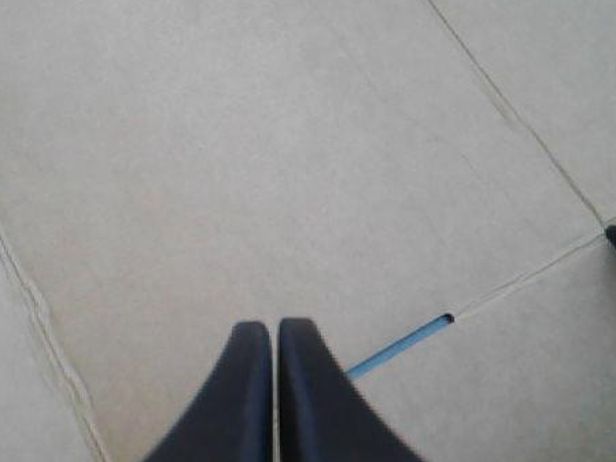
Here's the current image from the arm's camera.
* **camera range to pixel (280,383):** 0.10 metres
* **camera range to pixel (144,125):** 0.26 metres
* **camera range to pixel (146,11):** 0.28 metres
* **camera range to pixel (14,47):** 0.27 metres
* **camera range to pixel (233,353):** 0.10 metres
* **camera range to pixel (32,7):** 0.28 metres
